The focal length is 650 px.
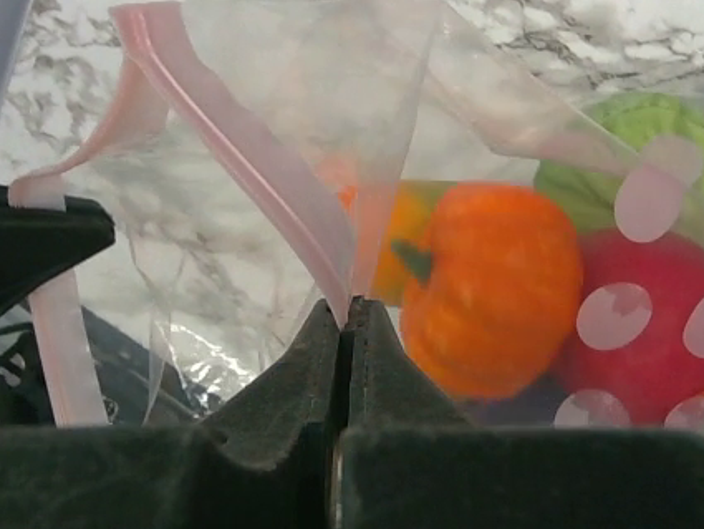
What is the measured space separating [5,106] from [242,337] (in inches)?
13.69

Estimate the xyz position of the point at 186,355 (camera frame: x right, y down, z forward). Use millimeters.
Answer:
(-126, 69, 506)

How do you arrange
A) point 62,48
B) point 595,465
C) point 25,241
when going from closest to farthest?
point 595,465, point 25,241, point 62,48

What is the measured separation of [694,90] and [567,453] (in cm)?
36.8

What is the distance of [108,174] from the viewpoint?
550 millimetres

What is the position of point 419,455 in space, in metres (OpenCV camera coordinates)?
(0.004, 0.010, 0.034)

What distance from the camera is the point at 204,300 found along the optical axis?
0.499m

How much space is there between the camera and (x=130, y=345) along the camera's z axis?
1.760ft

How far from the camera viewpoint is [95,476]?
0.033 metres

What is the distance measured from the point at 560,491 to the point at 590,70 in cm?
37.9

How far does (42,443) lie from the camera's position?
0.115ft

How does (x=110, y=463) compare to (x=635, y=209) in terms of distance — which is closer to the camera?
(x=110, y=463)

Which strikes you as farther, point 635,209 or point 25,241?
point 635,209

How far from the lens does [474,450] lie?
3.4cm

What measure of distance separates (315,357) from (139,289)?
1.496 ft

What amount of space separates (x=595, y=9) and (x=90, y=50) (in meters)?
0.423

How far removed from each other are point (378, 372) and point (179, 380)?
43.9cm

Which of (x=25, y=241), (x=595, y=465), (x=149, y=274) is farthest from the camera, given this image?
(x=149, y=274)

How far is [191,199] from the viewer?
1.662 ft

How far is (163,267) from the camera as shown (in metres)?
0.519

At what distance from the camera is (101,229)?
0.720 feet

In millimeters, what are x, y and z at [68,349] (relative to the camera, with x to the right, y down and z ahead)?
(-97, 29, 229)

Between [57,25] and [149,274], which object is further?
[57,25]
